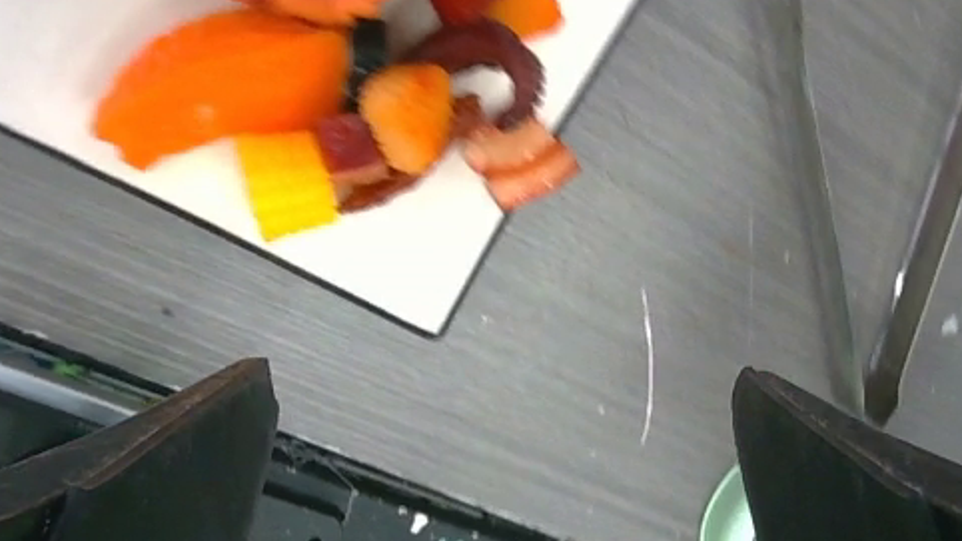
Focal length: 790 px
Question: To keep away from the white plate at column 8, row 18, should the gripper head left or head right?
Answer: Right

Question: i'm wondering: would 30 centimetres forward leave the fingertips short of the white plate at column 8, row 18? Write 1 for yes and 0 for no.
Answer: 0

